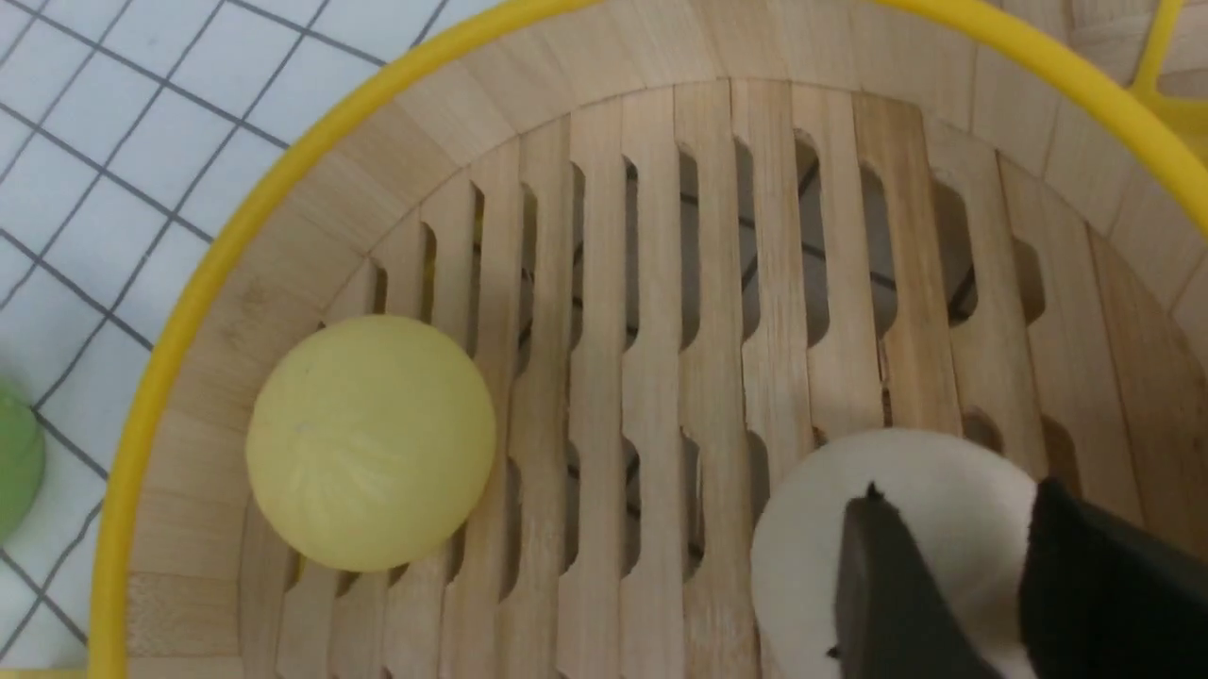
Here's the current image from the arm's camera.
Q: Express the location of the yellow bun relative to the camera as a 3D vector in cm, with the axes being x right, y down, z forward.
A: (-5.1, 1.6, 17.4)
